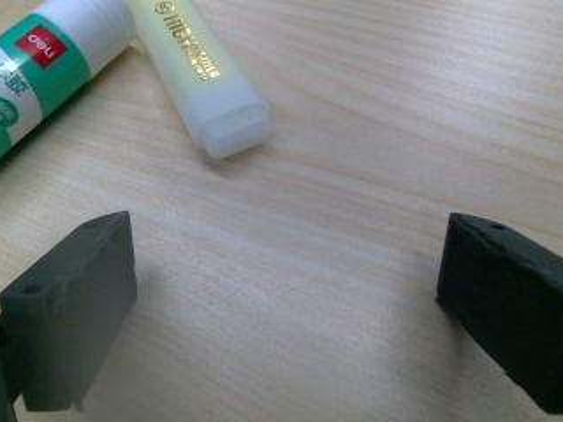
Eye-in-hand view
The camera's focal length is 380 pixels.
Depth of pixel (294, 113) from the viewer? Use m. 0.133 meters.
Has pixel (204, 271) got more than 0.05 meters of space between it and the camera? Yes.
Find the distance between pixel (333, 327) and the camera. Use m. 0.099 meters.
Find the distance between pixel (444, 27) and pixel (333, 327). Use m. 0.131 meters.
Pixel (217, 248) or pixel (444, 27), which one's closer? Pixel (217, 248).
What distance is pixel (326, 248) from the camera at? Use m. 0.110 meters.
